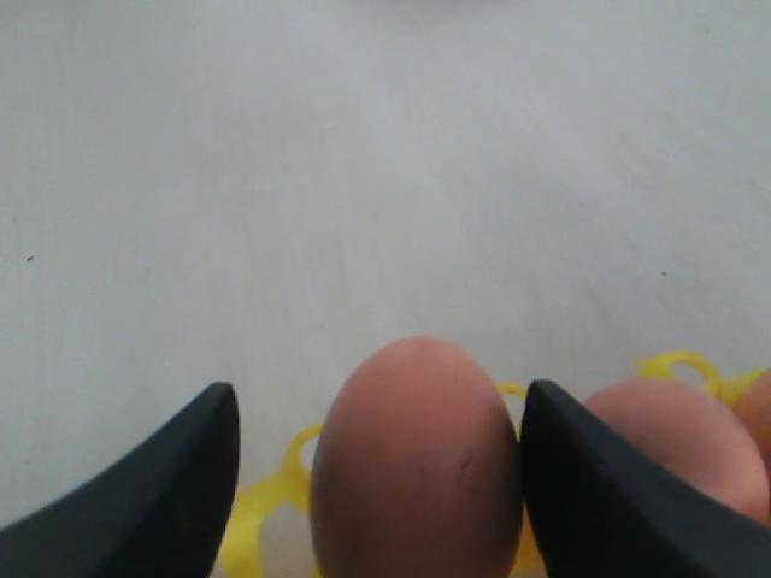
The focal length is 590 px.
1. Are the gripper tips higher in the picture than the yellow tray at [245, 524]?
Yes.
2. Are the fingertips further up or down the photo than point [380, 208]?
The fingertips are further down in the photo.
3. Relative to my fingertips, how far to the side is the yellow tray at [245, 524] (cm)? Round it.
Estimate: 3 centimeters left.
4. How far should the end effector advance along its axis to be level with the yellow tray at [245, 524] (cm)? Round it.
The yellow tray at [245, 524] is 1 centimeter ahead.
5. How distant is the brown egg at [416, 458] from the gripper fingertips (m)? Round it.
0.02 meters, roughly.
